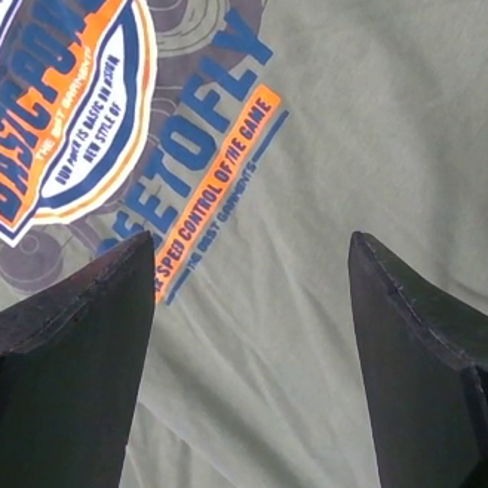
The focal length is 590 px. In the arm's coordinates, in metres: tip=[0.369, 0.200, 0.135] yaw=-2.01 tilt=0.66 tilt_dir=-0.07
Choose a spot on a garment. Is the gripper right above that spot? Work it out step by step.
Garment: pixel (445, 39)
Spot straight below the gripper: (337, 147)
Gap right in the image ~ 0.044 m
Gap up in the image ~ 0.048 m
Image right, in the arm's axes = (cos(yaw), sin(yaw)) = (cos(-2.01), sin(-2.01)) = (-0.425, -0.905)
Image up, in the arm's axes = (-sin(yaw), cos(yaw)) = (0.905, -0.425)
Move = gap right * image right + gap up * image up = 0.044 * (-0.425, -0.905) + 0.048 * (0.905, -0.425) = (0.025, -0.060) m
New position = tip + move = (0.369, 0.200) + (0.025, -0.060) = (0.394, 0.140) m
Length of the move = sqrt(0.025**2 + (-0.060)**2) = 0.065 m
Lined up (within 0.02 m)? 0.065 >= 0.02, so no
